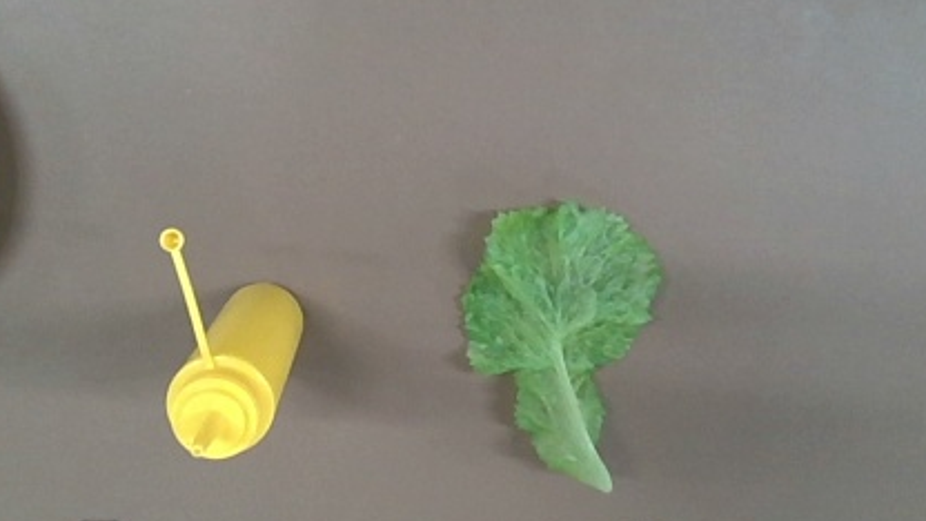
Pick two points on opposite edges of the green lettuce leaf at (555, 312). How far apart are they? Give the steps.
Actual size ≈ 13.9 cm
Edges: (527, 430), (582, 206)
Size in the image = √((582 − 527)² + (430 − 206)²) = 231 px
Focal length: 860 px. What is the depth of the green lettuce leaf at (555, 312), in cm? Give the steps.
Distance from the camera = focal length × actual size / size in the image = 860 × 13.9 / 231 = 51.7 cm
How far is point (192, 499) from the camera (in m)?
0.54
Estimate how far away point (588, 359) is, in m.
0.52
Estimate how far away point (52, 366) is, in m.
0.52
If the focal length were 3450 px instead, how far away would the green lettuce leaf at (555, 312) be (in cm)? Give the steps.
Distance from the camera = focal length × actual size / size in the image = 3450 × 13.9 / 231 = 207.6 cm
